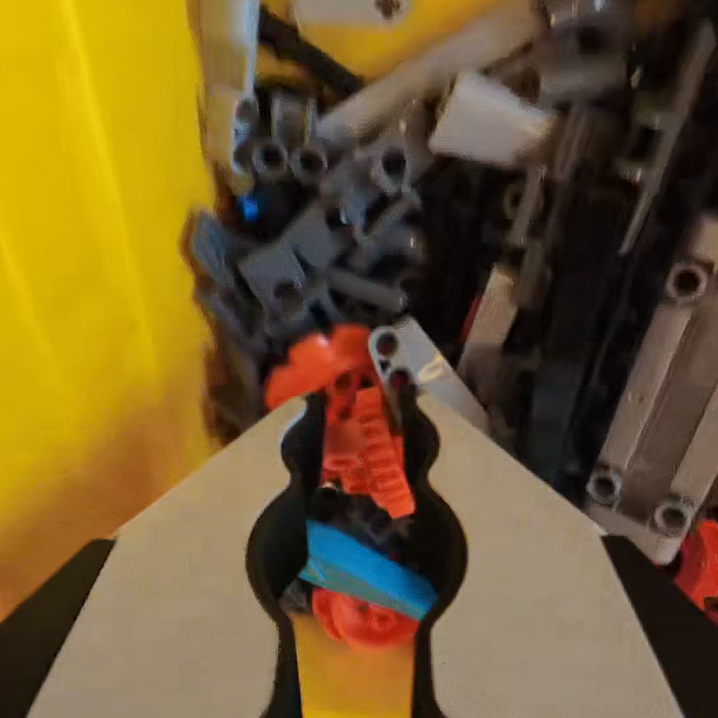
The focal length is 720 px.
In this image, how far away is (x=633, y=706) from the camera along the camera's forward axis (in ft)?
0.221

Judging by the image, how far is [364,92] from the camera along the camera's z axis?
0.147 meters

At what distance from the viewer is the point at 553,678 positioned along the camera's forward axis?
0.071 metres

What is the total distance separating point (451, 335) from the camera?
0.166 metres

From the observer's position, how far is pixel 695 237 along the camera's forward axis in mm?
137

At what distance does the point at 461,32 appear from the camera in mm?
141

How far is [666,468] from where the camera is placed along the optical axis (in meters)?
0.153

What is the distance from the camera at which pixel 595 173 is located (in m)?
0.144

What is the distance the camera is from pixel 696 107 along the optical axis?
134 mm
